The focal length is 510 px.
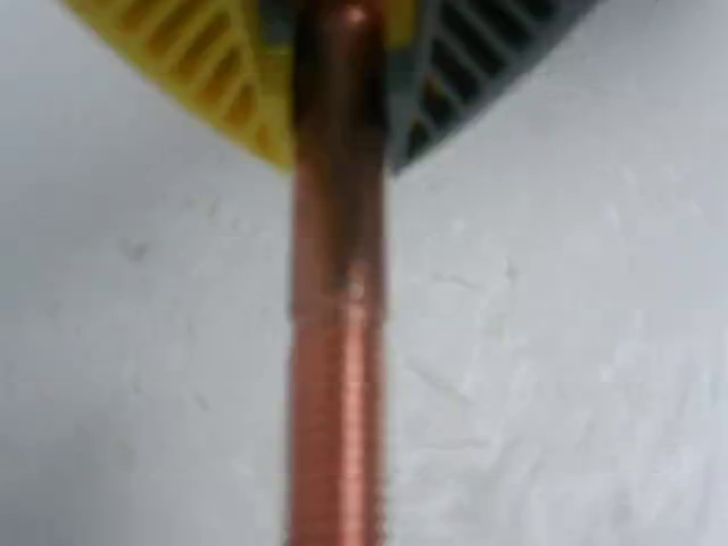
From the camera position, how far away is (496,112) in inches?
7.31

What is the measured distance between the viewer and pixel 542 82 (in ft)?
0.597

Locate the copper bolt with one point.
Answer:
[336,284]
